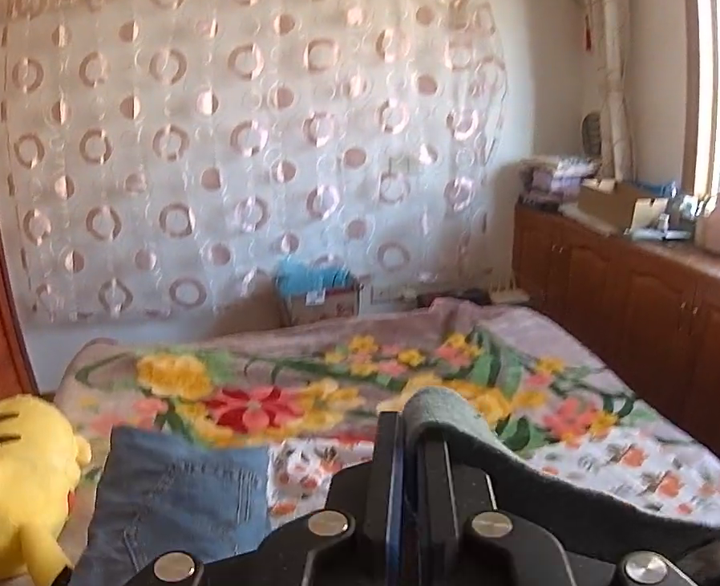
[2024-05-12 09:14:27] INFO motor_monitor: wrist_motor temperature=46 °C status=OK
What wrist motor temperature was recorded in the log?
46 °C
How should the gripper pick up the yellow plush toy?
It should grip the soft body gently and lift slowly, avoiding any pulling on the ears or limbs.
Depth estimate for the cluttered wooden cabinet at <680, 307>, please. In meters, please. Round it. Answer in a sentence.
The cluttered wooden cabinet at <680, 307> sits about 1.4m away.
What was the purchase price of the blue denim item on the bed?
The price cannot be determined from the photo.
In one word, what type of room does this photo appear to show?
Bedroom
Order the spot at pixel <66, 226> and the yellow plush toy at <8, 476> by distance to the camera: which is closest? Tell me briefly.
Should be the yellow plush toy at <8, 476>.
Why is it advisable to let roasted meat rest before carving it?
Resting helps the meat retain its juices when it is carved.
